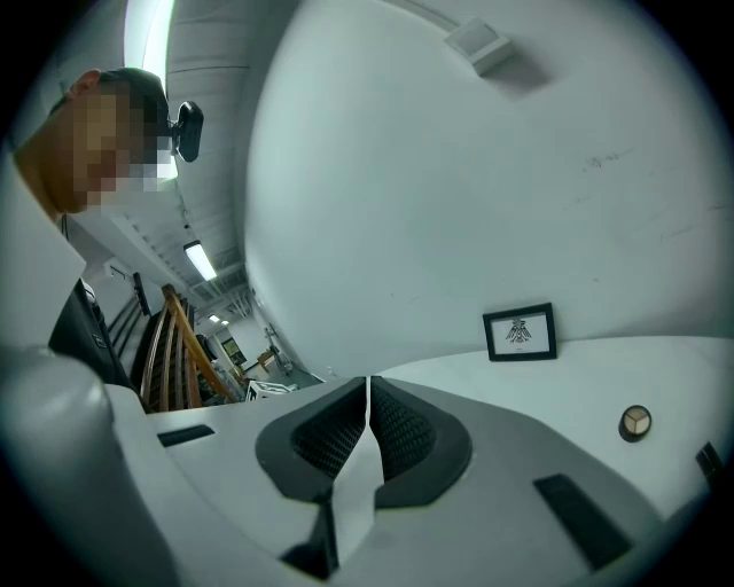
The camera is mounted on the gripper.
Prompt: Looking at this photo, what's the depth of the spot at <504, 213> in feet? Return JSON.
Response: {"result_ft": 0.8}

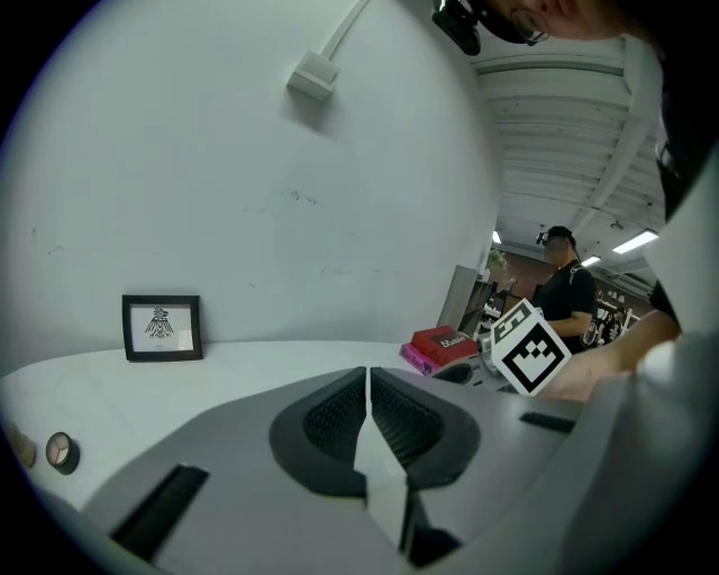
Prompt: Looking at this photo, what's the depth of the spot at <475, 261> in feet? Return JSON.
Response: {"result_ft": 4.1}

